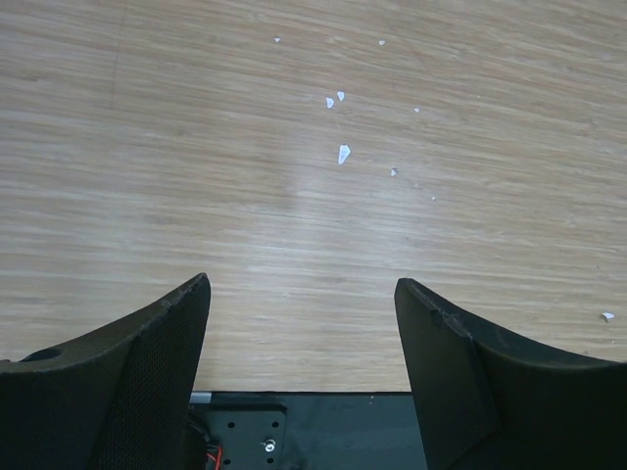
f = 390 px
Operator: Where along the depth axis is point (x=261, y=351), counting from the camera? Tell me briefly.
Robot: The camera sees point (x=261, y=351) at a depth of 34.4 centimeters.
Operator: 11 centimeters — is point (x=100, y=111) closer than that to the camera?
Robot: nope
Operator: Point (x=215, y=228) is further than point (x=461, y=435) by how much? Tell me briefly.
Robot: Taking point (x=461, y=435) as the reference, point (x=215, y=228) is farther away by 22.3 centimeters.
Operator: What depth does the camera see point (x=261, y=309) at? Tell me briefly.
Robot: Seen from the camera, point (x=261, y=309) lies at a depth of 33.4 centimeters.
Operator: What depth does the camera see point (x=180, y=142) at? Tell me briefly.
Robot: Point (x=180, y=142) has a depth from the camera of 28.9 centimeters.
